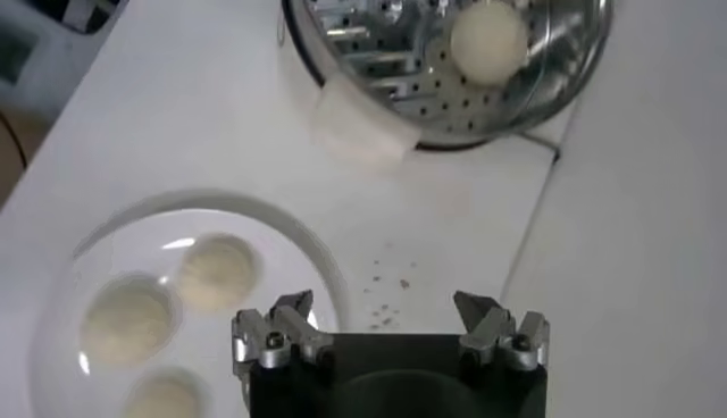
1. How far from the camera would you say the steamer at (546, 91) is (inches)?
13.1 in
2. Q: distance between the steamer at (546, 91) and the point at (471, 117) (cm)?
6.9 cm
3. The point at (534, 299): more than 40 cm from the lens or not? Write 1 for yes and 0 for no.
1
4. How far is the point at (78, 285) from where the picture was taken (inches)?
14.8 in
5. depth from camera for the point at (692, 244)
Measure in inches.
24.3 in
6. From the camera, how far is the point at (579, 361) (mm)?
558 mm
